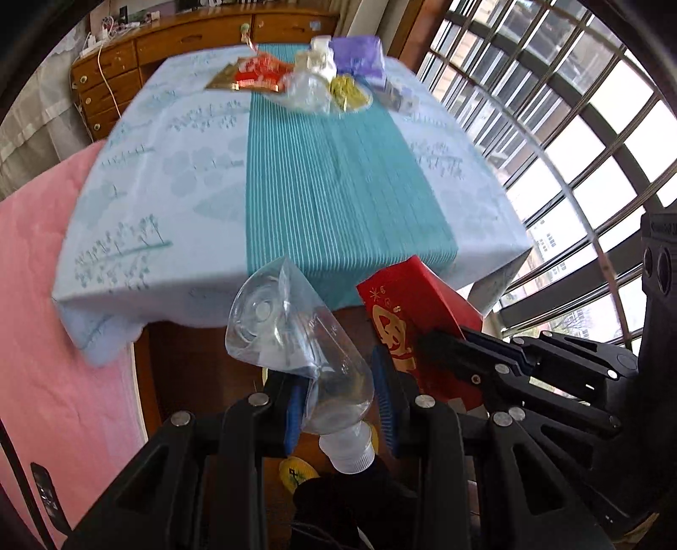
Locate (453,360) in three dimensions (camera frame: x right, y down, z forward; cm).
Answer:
(5.4, 3.4, 10.9)

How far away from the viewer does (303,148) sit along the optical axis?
0.282 m

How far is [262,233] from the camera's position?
0.743 feet

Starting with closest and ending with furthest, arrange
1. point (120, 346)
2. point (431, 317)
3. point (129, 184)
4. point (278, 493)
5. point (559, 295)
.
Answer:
point (431, 317) < point (129, 184) < point (120, 346) < point (559, 295) < point (278, 493)

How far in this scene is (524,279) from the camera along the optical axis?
549 mm

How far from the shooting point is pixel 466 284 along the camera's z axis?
1.306 ft

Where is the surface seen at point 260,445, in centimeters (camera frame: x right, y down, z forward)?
(-2.2, 4.6, 6.3)

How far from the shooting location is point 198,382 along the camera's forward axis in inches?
28.21

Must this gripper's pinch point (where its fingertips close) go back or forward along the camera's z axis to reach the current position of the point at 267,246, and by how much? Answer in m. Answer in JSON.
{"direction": "forward", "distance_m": 0.093}

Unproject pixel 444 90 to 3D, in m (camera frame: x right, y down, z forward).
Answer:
(0.386, -0.705, 0.682)

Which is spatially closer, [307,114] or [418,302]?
[418,302]

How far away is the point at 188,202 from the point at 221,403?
705 millimetres

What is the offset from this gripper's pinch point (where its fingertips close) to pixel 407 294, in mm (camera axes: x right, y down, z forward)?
(37, -31, 4)

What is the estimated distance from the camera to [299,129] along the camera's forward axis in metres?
0.296

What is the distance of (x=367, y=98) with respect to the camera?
321 millimetres

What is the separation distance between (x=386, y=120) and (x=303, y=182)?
21.3 cm

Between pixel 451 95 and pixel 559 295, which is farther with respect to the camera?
pixel 451 95

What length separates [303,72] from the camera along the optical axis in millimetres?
306

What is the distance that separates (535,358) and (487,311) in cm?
41.5

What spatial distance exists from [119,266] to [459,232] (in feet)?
1.222

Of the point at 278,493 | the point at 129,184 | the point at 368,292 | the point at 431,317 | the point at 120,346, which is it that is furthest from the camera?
the point at 278,493

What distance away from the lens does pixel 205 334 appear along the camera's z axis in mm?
781

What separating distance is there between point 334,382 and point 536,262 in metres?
0.647

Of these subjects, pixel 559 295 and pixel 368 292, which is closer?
pixel 368 292

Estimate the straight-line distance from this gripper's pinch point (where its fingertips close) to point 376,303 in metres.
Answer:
0.038

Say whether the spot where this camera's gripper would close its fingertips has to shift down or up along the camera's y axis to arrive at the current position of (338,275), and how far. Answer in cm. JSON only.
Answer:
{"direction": "up", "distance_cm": 4.6}

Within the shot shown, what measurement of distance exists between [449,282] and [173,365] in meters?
0.835
